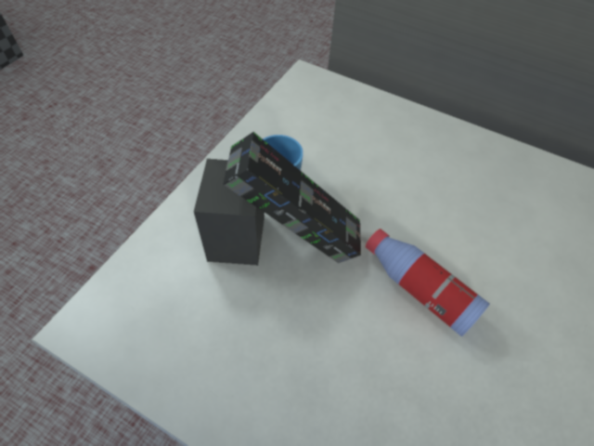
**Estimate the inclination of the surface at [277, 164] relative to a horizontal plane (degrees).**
47°

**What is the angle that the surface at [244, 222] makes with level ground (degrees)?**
90°

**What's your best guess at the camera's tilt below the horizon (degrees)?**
55°

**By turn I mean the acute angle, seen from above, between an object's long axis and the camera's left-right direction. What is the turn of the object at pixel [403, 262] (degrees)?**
45°

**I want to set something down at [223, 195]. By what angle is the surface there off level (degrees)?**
0°

